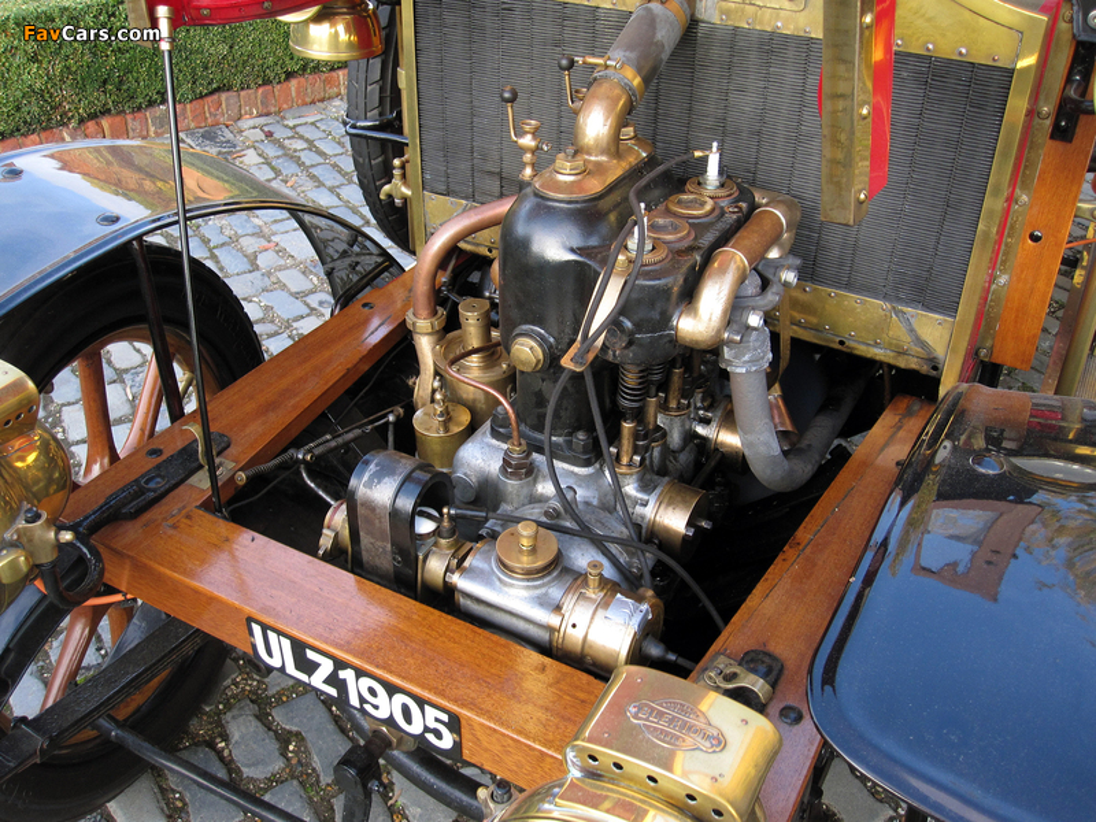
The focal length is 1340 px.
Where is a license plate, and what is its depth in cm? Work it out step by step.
Pixel: (358, 689)
Edges: (248, 632), (459, 741)
Size in pixels = √((459 - 248)² + (741 - 632)²) = 237 px
True size ≈ 30.7 cm
Distance = focal length × true size / size in pixels = 1340 × 30.7 / 237 = 173.6 cm
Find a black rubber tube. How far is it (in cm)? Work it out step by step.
Pixel: (766, 433)
Edges: (741, 440), (851, 411)
Size in pixels = √((851 - 741)² + (440 - 411)²) = 114 px
True size ≈ 16.5 cm
Distance = focal length × true size / size in pixels = 1340 × 16.5 / 114 = 193.9 cm
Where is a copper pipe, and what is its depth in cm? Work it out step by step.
Pixel: (733, 273)
Edges: (682, 344), (787, 197)
Size in pixels = √((787 - 682)² + (344 - 197)²) = 181 px
True size ≈ 23.3 cm
Distance = focal length × true size / size in pixels = 1340 × 23.3 / 181 = 172.5 cm
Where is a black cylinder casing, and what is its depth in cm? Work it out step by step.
Pixel: (556, 284)
Edges: (529, 426), (576, 202)
Size in pixels = √((576 - 529)² + (426 - 202)²) = 229 px
True size ≈ 31.1 cm
Distance = focal length × true size / size in pixels = 1340 × 31.1 / 229 = 182.0 cm
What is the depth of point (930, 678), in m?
1.38
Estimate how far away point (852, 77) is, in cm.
156.4
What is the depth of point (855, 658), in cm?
141.9
